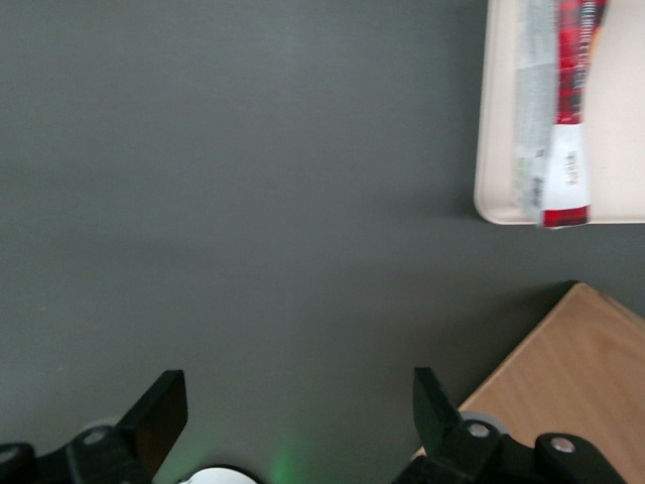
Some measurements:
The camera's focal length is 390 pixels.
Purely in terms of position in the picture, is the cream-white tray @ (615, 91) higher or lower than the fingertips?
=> Higher
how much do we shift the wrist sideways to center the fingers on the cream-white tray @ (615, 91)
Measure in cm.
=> Right by 30.5 centimeters
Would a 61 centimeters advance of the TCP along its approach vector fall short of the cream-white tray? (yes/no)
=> No
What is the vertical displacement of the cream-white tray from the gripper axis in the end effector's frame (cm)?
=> Up by 16.9 centimeters
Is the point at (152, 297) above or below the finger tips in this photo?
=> Above
